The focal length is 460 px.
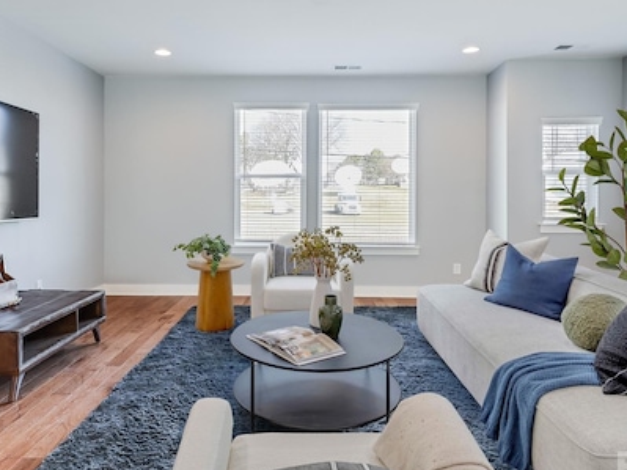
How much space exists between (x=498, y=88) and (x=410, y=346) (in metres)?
3.05

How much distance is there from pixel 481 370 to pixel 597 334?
0.58 meters

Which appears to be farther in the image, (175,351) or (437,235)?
(437,235)

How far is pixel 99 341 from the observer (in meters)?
3.65

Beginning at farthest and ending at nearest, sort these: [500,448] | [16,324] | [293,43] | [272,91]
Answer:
[272,91], [293,43], [16,324], [500,448]

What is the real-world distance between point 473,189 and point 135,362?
4.06 meters

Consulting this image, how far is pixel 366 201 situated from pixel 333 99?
4.09ft

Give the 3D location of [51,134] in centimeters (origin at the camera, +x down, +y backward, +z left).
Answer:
(-95, -408, 249)

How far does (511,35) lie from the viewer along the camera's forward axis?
401cm

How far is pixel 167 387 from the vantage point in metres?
2.83

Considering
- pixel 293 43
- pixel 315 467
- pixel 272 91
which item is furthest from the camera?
pixel 272 91

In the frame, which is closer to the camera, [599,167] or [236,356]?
[236,356]

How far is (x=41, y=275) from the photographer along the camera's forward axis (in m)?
4.01

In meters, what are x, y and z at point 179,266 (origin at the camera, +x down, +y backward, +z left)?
(0.36, -5.30, 1.59)

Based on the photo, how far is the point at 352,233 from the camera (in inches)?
212

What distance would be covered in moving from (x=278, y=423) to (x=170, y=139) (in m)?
3.93

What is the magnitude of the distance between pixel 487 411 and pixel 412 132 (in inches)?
142

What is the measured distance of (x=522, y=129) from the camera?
191 inches

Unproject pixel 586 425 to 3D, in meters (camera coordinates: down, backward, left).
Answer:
(0.65, -1.70, -0.93)

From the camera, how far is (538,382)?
6.68ft

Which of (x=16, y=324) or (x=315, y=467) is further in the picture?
(x=16, y=324)

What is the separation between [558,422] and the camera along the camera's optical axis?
180 cm

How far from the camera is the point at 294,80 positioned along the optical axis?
521 cm
